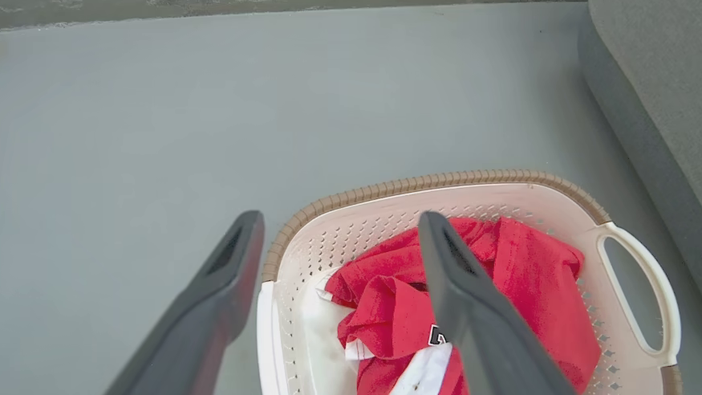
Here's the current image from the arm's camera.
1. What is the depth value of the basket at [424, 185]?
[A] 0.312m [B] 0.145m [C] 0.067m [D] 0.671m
[A]
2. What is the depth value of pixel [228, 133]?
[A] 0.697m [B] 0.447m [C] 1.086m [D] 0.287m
[B]
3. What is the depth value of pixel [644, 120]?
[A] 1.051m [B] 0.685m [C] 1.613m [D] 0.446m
[D]
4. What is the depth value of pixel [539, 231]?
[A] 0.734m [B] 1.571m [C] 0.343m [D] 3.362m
[C]
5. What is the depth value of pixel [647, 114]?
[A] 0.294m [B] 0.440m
[B]
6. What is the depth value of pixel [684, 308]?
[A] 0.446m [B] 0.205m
[A]
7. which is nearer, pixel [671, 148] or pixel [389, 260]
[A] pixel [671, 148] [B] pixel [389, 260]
[B]
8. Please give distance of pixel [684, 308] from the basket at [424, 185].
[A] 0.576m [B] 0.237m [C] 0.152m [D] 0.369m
[D]
